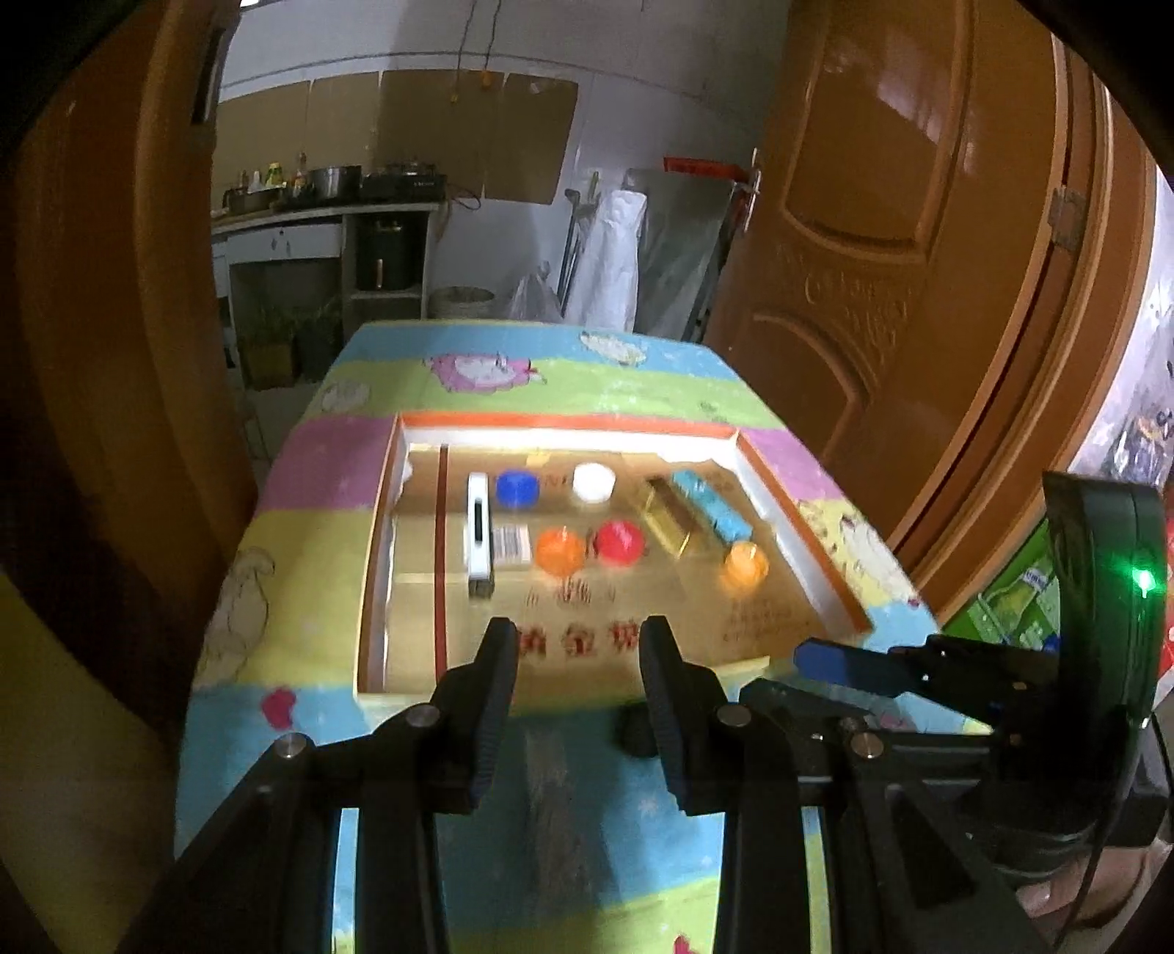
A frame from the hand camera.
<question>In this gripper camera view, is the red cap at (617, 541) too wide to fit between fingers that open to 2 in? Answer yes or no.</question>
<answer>No</answer>
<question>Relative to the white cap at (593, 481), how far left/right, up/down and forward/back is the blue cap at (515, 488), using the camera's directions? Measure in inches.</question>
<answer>Left 2.1 in, down 0.2 in, back 0.9 in</answer>
